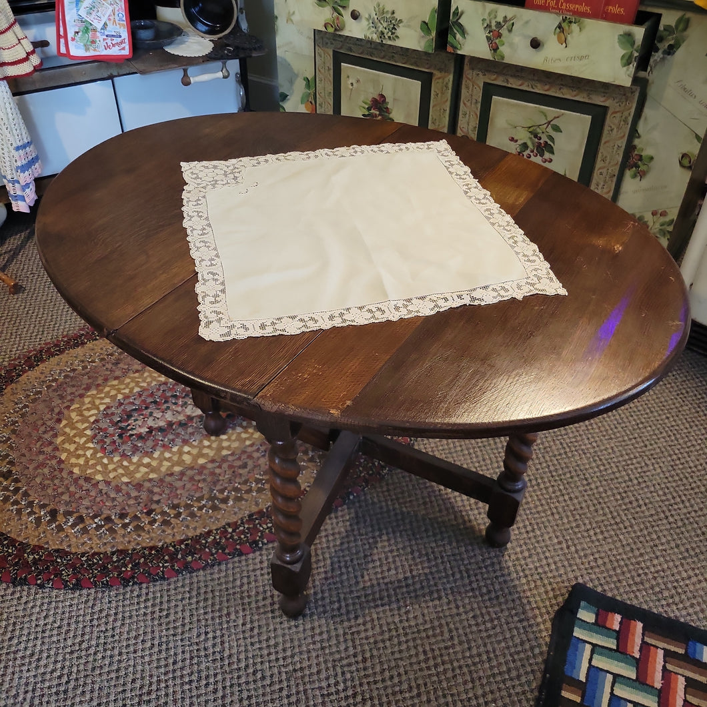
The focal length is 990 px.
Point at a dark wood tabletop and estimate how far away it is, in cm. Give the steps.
Location: (377, 360)
Opposite edges: (41, 256), (664, 369)
Size in the image = √((664 − 41)² + (369 − 256)²) = 633 px
Actual size ≈ 120.5 cm
Distance from the camera = focal length × actual size / size in the image = 990 × 120.5 / 633 = 188.5 cm
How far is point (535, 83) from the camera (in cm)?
292.4
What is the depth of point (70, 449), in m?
2.62
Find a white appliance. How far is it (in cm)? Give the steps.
Location: (110, 101)
Opposite edges: (19, 105), (242, 95)
Size in the image = √((242 − 19)² + (105 − 95)²) = 223 px
Actual size ≈ 76.3 cm
Distance from the camera = focal length × actual size / size in the image = 990 × 76.3 / 223 = 338.7 cm
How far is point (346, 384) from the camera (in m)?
1.71
